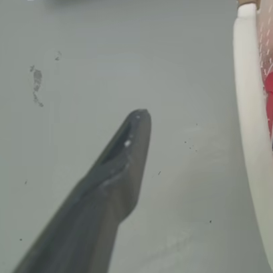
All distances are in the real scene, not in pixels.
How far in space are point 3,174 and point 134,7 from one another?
0.212 meters

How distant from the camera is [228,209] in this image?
0.292 m

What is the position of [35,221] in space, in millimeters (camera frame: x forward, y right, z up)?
(357, -92, -79)

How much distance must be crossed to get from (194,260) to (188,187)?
0.207ft

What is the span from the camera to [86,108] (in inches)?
13.70

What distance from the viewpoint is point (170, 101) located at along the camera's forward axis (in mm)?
318

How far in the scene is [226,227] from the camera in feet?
0.956

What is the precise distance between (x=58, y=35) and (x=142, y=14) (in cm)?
9.2

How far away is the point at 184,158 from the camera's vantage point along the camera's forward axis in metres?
0.309

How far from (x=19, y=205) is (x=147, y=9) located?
22.9 cm

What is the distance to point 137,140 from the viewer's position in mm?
96

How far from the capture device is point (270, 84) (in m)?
0.253

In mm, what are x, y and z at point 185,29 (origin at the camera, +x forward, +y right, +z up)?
(317, 46, 106)

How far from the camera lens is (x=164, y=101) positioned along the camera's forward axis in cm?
32.0

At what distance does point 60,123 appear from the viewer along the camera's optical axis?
1.169ft

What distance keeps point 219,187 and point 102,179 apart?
0.228 metres

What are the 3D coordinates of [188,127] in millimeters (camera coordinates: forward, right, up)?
(309, 48, 8)

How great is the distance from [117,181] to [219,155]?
22.6 cm
